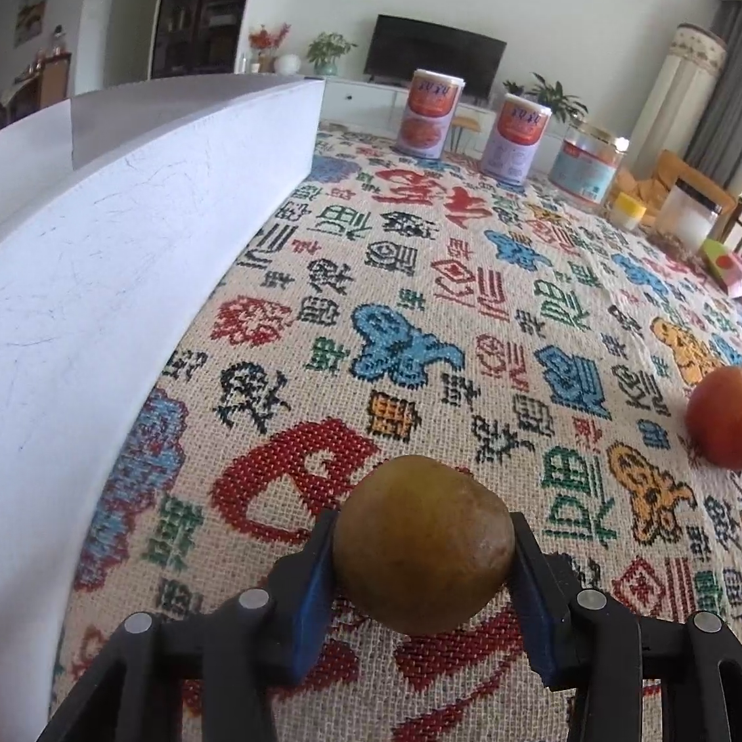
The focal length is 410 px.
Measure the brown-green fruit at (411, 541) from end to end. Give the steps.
Actual span ≈ 4.3 cm
Opposite edges: (344, 503), (497, 590)
Span in pixels = √((497 - 344)² + (590 - 503)²) = 176 px
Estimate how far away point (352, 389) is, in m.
0.175
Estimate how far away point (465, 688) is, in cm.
10.9
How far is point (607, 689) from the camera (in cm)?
5.0
